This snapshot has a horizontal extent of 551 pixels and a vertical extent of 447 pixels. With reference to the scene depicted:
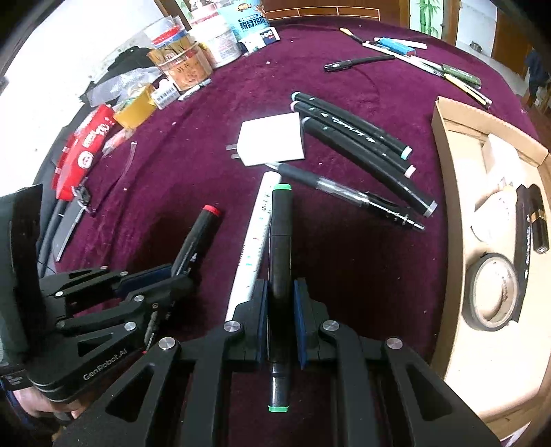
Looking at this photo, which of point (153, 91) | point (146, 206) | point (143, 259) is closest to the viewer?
point (143, 259)

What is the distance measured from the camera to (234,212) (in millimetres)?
184

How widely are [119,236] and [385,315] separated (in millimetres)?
300

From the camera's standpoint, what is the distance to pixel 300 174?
0.552ft

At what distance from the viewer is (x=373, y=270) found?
5.44 inches

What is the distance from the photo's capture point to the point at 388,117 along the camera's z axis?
0.182m

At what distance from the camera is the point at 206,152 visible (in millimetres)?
224

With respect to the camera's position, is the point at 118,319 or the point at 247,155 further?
the point at 247,155

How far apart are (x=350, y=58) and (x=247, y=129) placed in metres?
0.244

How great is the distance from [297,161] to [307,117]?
50mm

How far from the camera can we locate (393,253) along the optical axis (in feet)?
0.453

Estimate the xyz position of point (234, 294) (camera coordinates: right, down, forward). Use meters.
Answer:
(-0.031, 0.045, 0.146)

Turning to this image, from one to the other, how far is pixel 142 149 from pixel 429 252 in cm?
39.8

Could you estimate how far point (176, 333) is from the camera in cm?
15.7

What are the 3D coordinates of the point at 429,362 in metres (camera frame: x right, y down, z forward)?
(0.109, 0.093, 0.099)

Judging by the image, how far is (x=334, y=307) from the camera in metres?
0.137

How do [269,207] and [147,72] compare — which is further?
[147,72]

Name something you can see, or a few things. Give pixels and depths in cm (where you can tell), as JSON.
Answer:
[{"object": "clear-barrel pen", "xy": [348, 192]}, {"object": "white charger", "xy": [272, 139], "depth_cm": 17.0}, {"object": "white paint marker", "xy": [256, 237], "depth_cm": 15.5}, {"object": "tape roll", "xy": [492, 290]}, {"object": "red wrapper", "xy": [85, 151]}, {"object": "cardboard box", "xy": [453, 195], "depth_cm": 11.5}]
